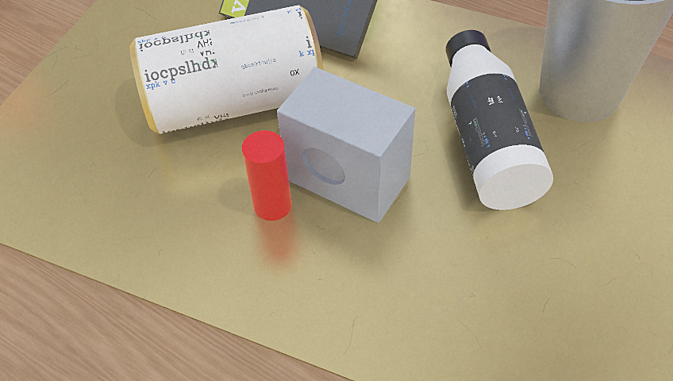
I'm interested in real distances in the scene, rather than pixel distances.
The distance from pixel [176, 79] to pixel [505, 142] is 0.212 m.
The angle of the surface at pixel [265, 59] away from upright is 45 degrees.
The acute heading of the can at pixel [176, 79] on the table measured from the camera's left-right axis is 15 degrees.
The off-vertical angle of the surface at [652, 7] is 6 degrees.
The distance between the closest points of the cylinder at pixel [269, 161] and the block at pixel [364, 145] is 0.009 m.
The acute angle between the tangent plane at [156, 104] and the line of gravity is 22 degrees.
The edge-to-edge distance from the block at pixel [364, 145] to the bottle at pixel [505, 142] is 0.035 m.
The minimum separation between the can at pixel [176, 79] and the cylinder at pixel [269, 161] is 0.052 m.
